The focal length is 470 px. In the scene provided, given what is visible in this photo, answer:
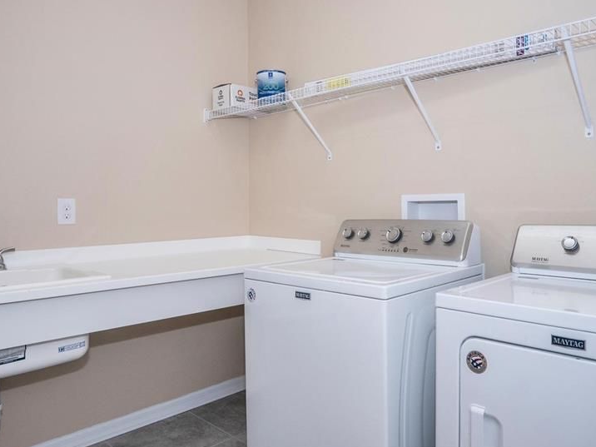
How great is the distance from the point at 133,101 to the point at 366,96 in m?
1.14

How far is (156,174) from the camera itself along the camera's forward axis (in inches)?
96.6

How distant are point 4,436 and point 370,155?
193cm

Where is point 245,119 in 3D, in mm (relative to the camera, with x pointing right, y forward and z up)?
(-301, 2807, 614)

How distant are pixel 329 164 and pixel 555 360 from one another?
1547 mm

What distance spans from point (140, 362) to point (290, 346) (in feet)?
3.97

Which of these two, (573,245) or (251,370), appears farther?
(251,370)

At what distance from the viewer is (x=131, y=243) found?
7.78ft

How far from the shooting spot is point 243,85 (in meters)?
2.81

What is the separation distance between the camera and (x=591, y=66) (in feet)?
4.74

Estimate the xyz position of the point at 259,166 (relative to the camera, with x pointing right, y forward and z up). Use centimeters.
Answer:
(-22, 276, 33)

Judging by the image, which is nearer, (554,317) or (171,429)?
(554,317)

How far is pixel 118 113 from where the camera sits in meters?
2.32

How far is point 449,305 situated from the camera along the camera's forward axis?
115cm

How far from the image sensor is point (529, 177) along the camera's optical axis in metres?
1.61

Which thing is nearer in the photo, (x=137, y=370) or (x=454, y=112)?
(x=454, y=112)

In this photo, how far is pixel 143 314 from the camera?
1744 millimetres

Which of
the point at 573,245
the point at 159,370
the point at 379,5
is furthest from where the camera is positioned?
the point at 159,370

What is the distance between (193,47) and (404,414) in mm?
2120

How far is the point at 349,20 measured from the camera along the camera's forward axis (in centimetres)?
222

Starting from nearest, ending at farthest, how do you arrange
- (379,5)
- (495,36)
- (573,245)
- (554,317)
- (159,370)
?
(554,317) → (573,245) → (495,36) → (379,5) → (159,370)

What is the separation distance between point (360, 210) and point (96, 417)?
1562 millimetres

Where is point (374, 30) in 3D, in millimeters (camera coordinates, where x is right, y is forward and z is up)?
(349, 2110, 880)
